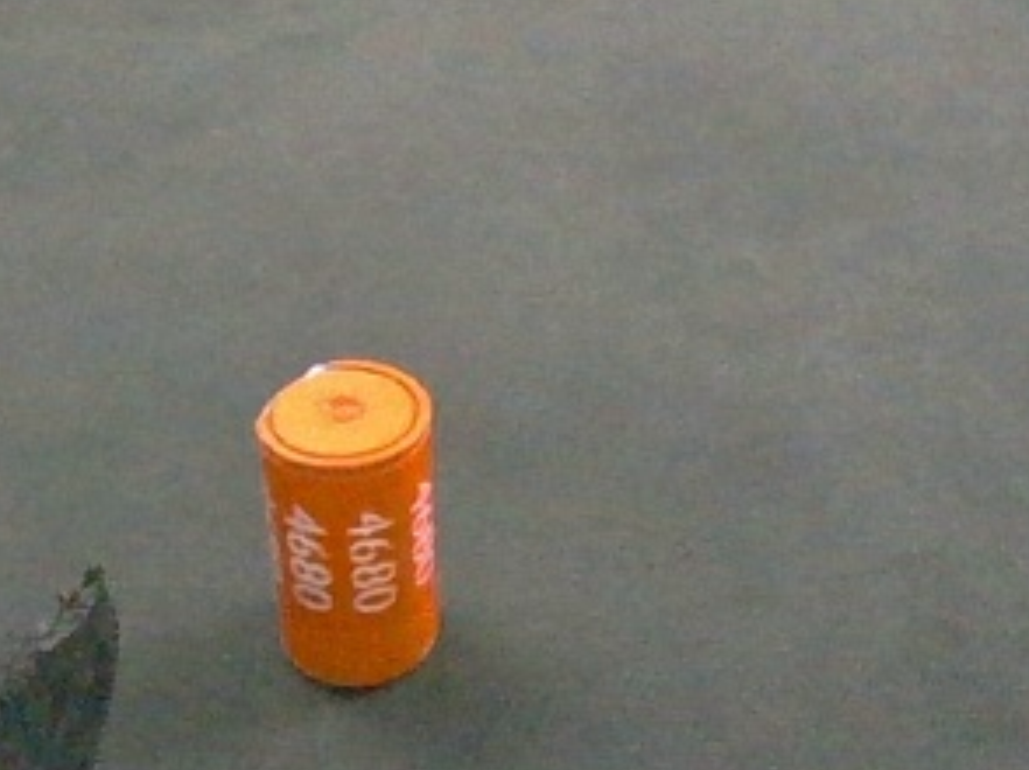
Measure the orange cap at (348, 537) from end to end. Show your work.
True size ≈ 9.0 cm
Edge pixels: (344, 358), (352, 687)
Size in pixels = sqrt((352 - 344)^2 + (687 - 358)^2) = 329 px
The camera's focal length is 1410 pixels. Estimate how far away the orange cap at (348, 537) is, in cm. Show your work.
Distance = focal length * true size / size in pixels = 1410 * 9.0 / 329 = 38.6 cm
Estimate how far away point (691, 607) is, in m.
0.418
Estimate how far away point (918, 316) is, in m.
0.571
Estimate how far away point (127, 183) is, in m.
0.663
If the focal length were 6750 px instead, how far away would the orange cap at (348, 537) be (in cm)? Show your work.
Distance = focal length * true size / size in pixels = 6750 * 9.0 / 329 = 184.7 cm
